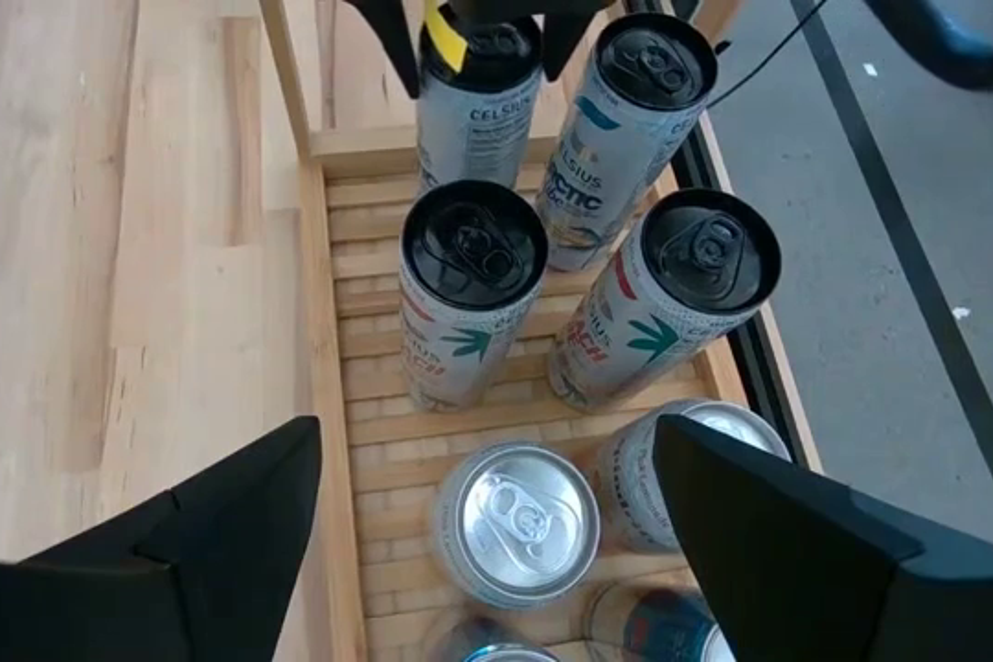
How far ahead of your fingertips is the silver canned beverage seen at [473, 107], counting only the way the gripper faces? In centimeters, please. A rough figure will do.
17 cm
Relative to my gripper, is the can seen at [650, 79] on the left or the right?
right
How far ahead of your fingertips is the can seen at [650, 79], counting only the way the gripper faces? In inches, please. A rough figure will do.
7 in
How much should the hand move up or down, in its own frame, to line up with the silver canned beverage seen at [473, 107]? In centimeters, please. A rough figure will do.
up by 6 cm
